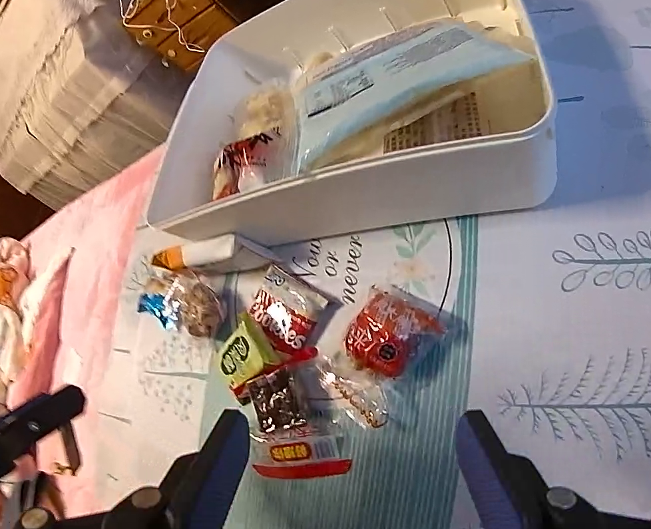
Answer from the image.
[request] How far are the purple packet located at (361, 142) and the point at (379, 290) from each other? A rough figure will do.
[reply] This photo doesn't show any purple packet.
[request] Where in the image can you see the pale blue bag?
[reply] (405, 64)
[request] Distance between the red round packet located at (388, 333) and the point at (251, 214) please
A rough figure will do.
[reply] The direct distance between the red round packet located at (388, 333) and the point at (251, 214) works out to 0.12 m.
